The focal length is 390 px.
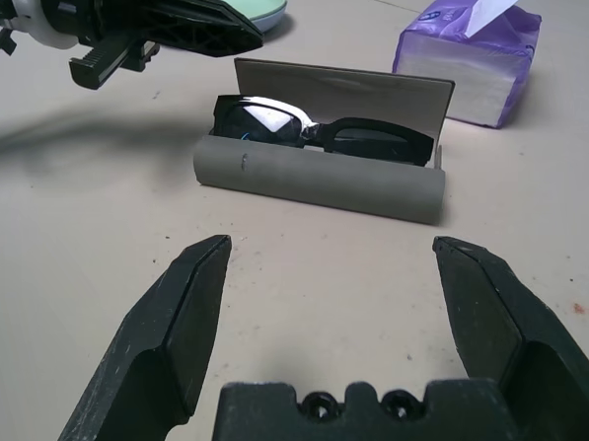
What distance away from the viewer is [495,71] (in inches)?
11.13

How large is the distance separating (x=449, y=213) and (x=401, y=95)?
8.2cm

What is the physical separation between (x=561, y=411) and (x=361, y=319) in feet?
0.361

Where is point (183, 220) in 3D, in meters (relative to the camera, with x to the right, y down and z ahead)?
(-0.064, 0.000, 0.224)

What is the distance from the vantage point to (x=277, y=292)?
0.187 m

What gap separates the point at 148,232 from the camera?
0.216m

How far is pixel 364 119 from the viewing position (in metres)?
0.243

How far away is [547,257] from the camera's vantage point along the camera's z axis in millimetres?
206

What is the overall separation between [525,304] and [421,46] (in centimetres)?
26.8

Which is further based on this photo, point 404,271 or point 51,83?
point 51,83

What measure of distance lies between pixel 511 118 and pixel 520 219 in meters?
0.132

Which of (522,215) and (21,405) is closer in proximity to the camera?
(21,405)

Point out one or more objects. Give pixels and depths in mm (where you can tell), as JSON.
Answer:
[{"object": "black sunglasses", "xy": [317, 128], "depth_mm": 250}, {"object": "open grey glasses case", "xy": [317, 178]}]

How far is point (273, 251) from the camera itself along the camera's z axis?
0.207 meters

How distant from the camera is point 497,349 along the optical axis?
0.276 ft

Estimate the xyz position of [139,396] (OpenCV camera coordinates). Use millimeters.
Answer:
(-29, 33, 73)

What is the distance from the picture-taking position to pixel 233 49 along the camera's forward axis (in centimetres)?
24.1

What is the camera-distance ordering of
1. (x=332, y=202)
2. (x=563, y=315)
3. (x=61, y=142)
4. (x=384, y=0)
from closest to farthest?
1. (x=563, y=315)
2. (x=332, y=202)
3. (x=61, y=142)
4. (x=384, y=0)
